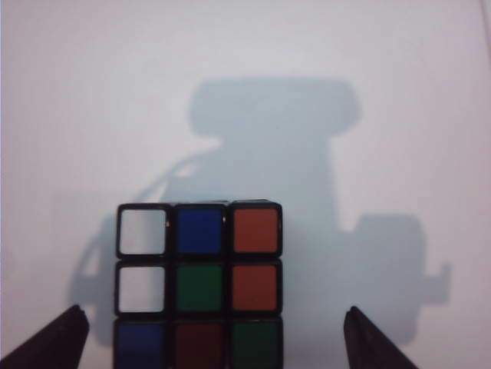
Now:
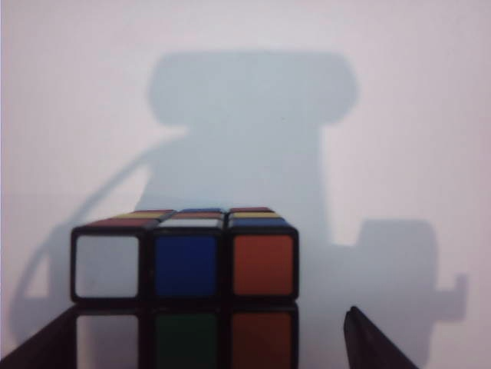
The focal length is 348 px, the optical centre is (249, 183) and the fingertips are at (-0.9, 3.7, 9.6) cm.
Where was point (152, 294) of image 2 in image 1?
[174, 251]
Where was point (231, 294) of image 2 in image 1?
[232, 251]
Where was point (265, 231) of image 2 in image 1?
[257, 205]
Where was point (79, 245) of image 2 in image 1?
[123, 216]
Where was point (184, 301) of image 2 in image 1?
[197, 257]
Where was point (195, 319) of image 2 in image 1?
[205, 269]
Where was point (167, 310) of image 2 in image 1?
[186, 264]
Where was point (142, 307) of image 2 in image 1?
[167, 262]
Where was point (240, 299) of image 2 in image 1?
[238, 257]
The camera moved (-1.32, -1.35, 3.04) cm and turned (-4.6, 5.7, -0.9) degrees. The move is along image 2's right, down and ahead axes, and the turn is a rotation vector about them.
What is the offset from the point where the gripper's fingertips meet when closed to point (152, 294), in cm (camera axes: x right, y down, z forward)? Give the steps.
In image 1: (174, 251)
Lens distortion: small
Without the rotation = (174, 251) rotated by (4.6, -5.7, 0.9) degrees = (137, 222)
Disparity in y = 222 − 294 = -72 px
Pixels from centre = 222 − 183 = 39 px
Depth = (focal length × move down − pixels from centre × move ahead) ÷ disparity = (348 × (-1.35) − 39 × 3.04) ÷ (-72) = (-469.8 − 118.56) ÷ (-72) = -588.36 ÷ (-72) = 8.2 cm
Right of the camera = (x − centre x) × depth ÷ focal length = (152 − 249) × 8.2 ÷ 348 = -2.3 cm
Down from the camera = (y − centre y) × depth ÷ focal length = (294 − 183) × 8.2 ÷ 348 = 2.6 cm
Offset = (right, down, depth) − fingertips = (-2.3, 2.6, 8.2) − (-0.9, 3.7, 9.6) = (-1.4, -1.1, -1.4) cm
Between the fingers? maybe
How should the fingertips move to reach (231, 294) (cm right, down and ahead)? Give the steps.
In image 1: (232, 251)
Lens distortion: small
Without the rotation = (232, 251) rotated by (4.6, -5.7, 0.9) degrees = (197, 222)
Disparity in y = 222 − 294 = -72 px
Pixels from centre = 222 − 183 = 39 px
Depth = (focal length × move down − pixels from centre × move ahead) ÷ disparity = (348 × (-1.35) − 39 × 3.04) ÷ (-72) = (-469.8 − 118.56) ÷ (-72) = -588.36 ÷ (-72) = 8.2 cm
Right of the camera = (x − centre x) × depth ÷ focal length = (231 − 249) × 8.2 ÷ 348 = -0.4 cm
Down from the camera = (y − centre y) × depth ÷ focal length = (294 − 183) × 8.2 ÷ 348 = 2.6 cm
Offset = (right, down, depth) − fingertips = (-0.4, 2.6, 8.2) − (-0.9, 3.7, 9.6) = (0.5, -1.1, -1.4) cm
Between the fingers? maybe
